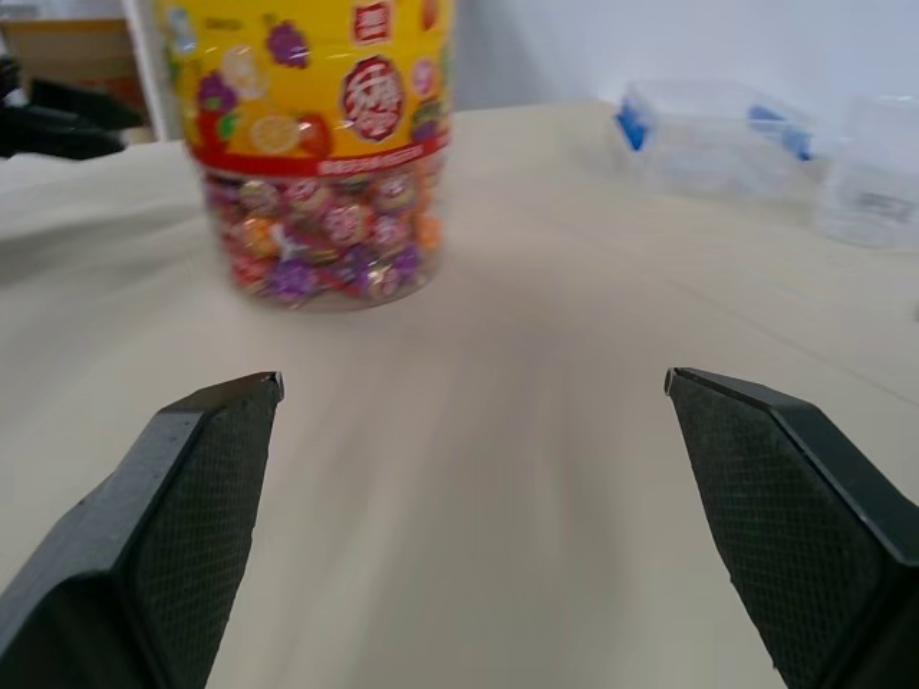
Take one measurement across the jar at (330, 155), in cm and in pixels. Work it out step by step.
True span: about 12.4 cm
Edge pixels: (191, 155), (442, 155)
Span in the image = 442 - 191 = 251 px
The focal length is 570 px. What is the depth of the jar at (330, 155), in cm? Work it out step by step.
Distance from the camera = focal length * true span / span in the image = 570 * 12.4 / 251 = 28.2 cm
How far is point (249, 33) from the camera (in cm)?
22.9
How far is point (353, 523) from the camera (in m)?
0.19
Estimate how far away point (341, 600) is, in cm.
16.5
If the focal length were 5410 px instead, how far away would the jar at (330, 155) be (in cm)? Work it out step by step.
Distance from the camera = focal length * true span / span in the image = 5410 * 12.4 / 251 = 267.3 cm
